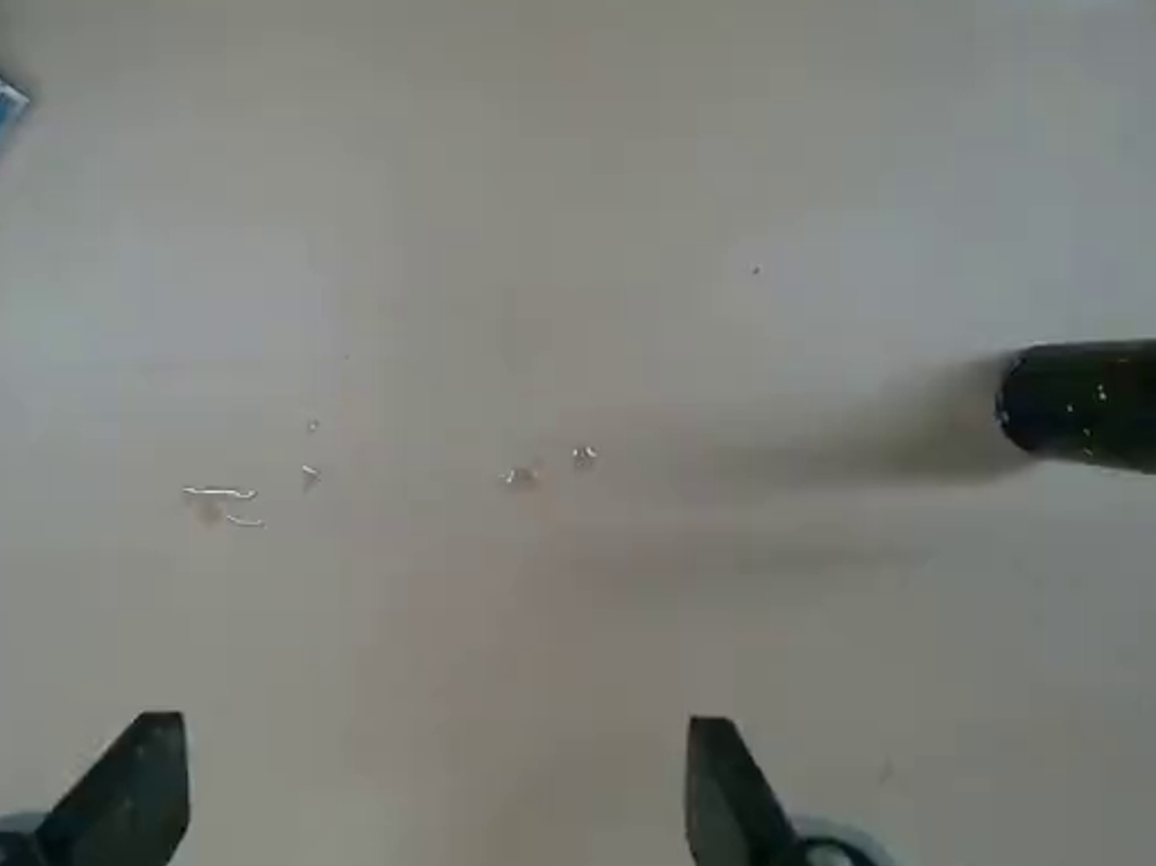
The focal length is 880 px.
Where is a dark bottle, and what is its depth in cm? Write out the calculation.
Pixel: (1114, 405)
Endpoints: (1101, 344), (1101, 464)
Size in pixels = 464 - 344 = 120 px
Actual size ≈ 7.8 cm
Distance = focal length × actual size / size in pixels = 880 × 7.8 / 120 = 57.2 cm
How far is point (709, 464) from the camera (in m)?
0.648
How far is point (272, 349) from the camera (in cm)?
62.8
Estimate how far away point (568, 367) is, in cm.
63.8
